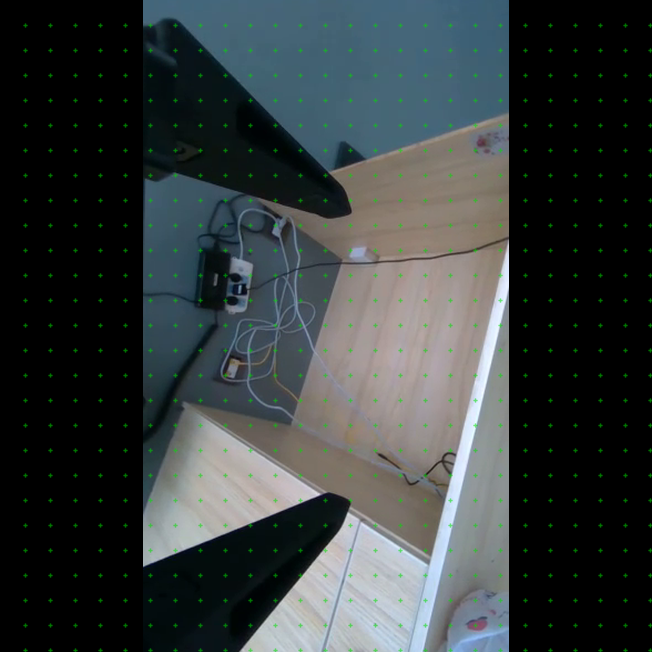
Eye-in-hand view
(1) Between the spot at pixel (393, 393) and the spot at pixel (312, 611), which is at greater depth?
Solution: spot at pixel (393, 393)
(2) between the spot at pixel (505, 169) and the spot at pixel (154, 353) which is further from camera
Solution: spot at pixel (154, 353)
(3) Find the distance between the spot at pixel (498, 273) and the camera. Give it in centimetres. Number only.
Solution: 105.9
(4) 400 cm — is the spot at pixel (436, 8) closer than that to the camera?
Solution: Yes
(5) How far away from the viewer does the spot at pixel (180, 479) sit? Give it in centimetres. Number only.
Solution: 104.7
